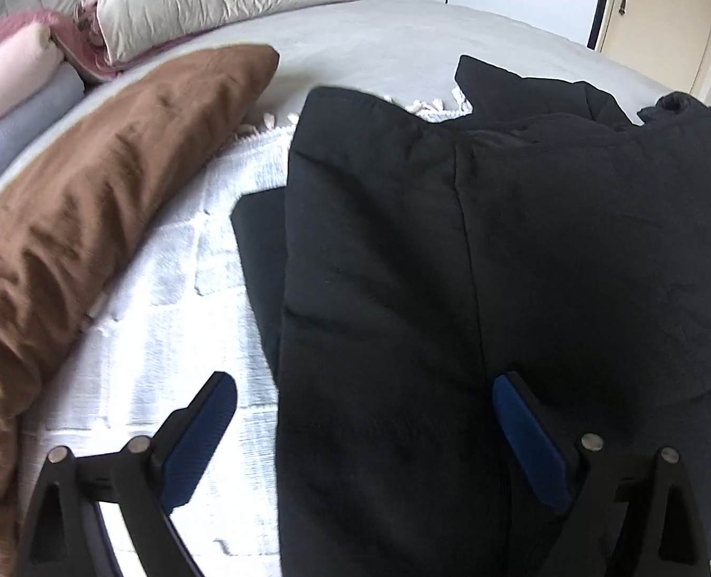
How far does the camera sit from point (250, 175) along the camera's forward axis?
226mm

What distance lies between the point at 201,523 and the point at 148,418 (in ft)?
0.197

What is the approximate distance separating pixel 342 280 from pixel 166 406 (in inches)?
4.36

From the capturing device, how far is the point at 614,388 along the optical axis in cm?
9.9

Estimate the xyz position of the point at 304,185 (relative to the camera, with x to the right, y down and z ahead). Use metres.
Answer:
(-0.027, -0.054, 0.163)

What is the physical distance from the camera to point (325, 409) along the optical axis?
0.369 ft

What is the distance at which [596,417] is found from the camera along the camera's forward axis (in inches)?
3.75

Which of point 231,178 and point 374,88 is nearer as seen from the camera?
point 231,178

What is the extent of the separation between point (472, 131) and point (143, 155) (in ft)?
0.764

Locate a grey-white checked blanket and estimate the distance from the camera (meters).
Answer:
(175, 282), 0.179 meters

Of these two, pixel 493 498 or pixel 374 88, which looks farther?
pixel 374 88

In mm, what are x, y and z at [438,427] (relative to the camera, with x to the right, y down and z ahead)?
(29, 49, 105)

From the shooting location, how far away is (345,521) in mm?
87

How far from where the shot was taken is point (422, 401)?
110mm

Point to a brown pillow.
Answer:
(85, 208)

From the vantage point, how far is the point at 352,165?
6.74 inches

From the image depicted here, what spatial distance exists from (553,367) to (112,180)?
273 millimetres

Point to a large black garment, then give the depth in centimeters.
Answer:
[482,271], 13.9 centimeters

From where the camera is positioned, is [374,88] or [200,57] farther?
[374,88]

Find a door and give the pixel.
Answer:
[656, 23]

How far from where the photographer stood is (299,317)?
0.443 ft
